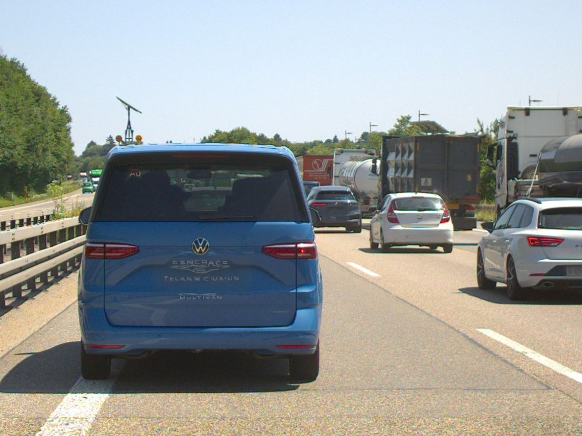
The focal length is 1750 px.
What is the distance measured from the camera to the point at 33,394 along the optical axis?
12.9 metres

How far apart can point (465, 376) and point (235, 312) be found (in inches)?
95.5

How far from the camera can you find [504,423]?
1151 cm

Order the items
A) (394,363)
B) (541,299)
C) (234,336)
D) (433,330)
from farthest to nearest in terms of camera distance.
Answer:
1. (541,299)
2. (433,330)
3. (394,363)
4. (234,336)

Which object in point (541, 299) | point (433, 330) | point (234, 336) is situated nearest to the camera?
point (234, 336)

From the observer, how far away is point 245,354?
12708 millimetres

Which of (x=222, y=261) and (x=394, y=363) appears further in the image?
(x=394, y=363)

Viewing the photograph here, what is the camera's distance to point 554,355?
53.7 feet

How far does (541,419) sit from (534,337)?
659cm

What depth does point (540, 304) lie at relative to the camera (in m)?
23.4

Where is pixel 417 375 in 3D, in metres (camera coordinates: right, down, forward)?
(1.03, 1.28, 14.33)

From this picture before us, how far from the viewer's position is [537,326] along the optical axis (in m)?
19.7

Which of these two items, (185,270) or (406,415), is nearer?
(406,415)

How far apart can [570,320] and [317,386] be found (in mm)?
7570

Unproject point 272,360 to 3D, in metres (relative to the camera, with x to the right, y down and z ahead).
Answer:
(-0.14, 1.07, 13.20)

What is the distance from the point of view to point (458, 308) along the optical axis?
22.5 metres

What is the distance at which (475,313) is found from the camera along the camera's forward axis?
70.2 ft

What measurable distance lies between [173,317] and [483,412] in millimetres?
2389

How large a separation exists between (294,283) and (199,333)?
78 centimetres

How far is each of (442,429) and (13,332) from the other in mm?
8457

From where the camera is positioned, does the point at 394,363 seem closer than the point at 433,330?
Yes

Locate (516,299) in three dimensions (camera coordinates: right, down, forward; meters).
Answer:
(3.15, 1.13, 24.52)

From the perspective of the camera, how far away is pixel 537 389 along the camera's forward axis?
43.9 feet
